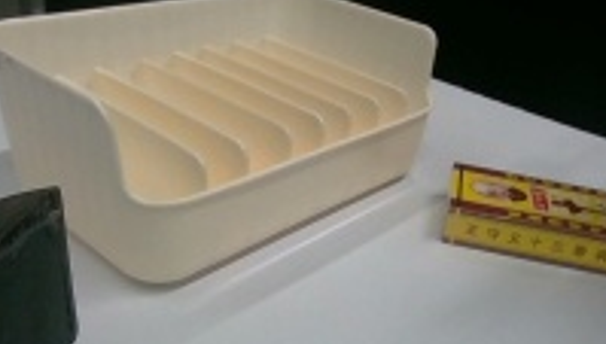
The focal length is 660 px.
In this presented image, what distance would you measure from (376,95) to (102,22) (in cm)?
16.2

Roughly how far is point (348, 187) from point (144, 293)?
0.13m

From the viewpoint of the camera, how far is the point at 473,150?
486mm

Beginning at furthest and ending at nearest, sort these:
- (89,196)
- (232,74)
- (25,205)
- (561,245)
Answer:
(232,74) → (561,245) → (89,196) → (25,205)

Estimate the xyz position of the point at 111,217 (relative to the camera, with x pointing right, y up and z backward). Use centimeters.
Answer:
(-8.4, -2.0, -29.0)

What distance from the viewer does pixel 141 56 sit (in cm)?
39.5

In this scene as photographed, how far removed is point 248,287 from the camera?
312mm

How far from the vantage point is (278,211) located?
33.5 cm

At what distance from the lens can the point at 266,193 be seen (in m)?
0.32

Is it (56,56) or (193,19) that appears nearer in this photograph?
(56,56)

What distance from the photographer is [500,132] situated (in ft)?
1.73

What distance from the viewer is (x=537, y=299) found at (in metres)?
0.33

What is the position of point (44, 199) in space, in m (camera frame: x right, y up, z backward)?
(-0.032, -0.003, -0.082)

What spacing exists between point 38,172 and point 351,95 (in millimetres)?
172

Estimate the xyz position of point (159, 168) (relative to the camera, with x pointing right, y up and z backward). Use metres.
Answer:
(-0.066, 0.001, -0.306)

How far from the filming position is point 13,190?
0.37 meters

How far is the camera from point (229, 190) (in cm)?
29.4

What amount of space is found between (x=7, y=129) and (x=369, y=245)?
19.6cm

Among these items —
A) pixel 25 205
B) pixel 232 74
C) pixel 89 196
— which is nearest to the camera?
pixel 25 205

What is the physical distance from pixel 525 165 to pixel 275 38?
0.660 feet

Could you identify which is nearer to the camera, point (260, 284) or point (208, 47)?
point (260, 284)

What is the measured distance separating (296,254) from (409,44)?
0.535 feet

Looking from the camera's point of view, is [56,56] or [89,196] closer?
[89,196]
